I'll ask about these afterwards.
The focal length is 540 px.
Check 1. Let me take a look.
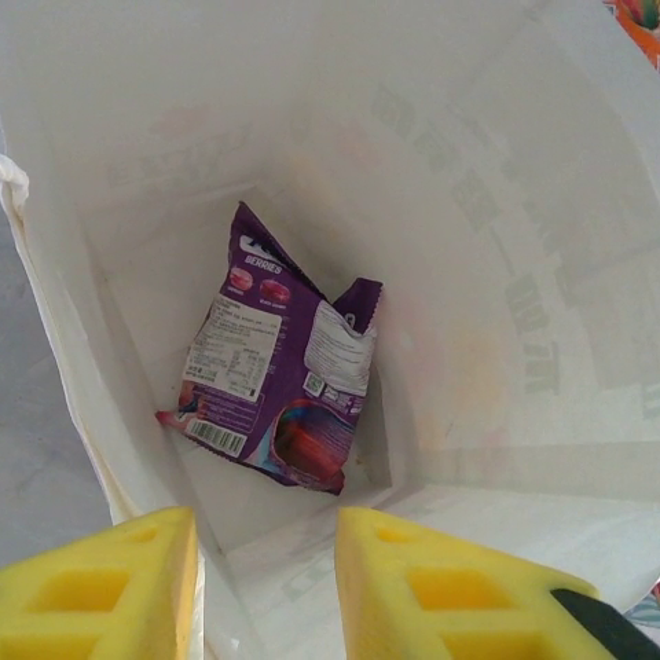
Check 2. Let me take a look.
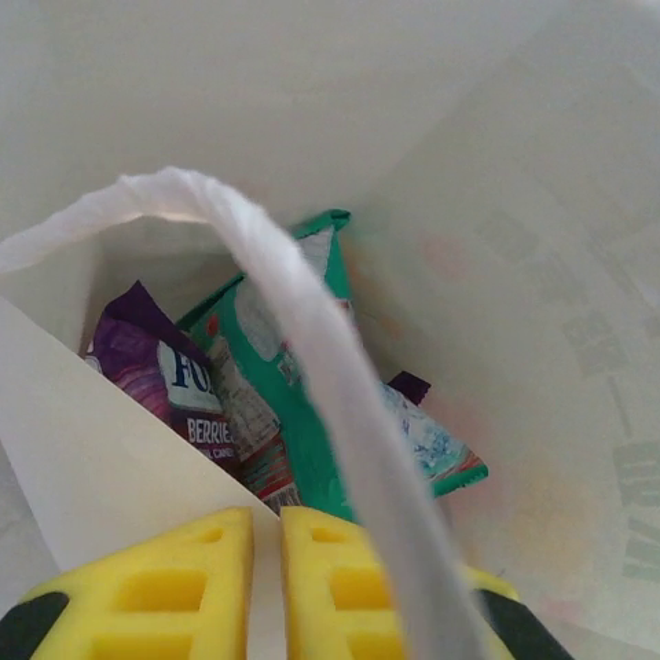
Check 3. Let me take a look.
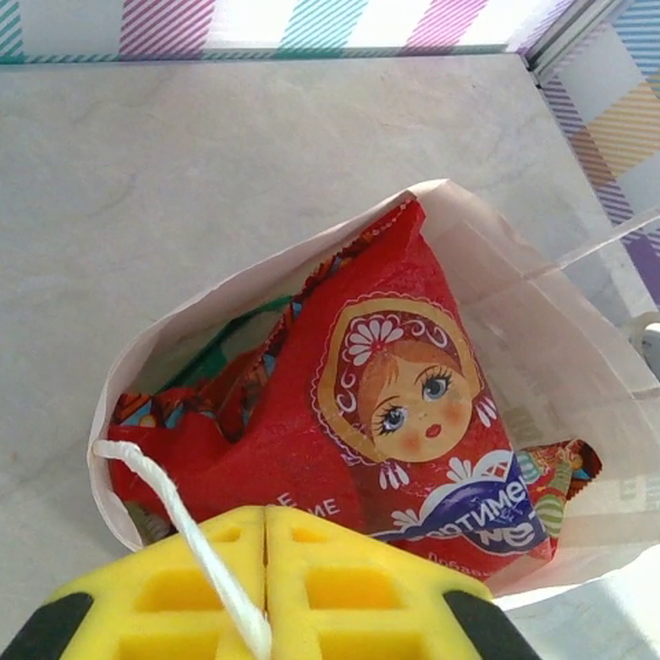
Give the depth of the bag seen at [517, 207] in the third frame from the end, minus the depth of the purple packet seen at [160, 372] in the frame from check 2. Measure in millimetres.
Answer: -35mm
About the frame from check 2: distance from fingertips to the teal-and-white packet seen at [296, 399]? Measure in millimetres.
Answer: ~148mm
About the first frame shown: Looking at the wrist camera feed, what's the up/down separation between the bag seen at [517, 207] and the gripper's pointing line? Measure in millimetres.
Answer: up by 30mm
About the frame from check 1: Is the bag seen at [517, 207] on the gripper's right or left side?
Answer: right
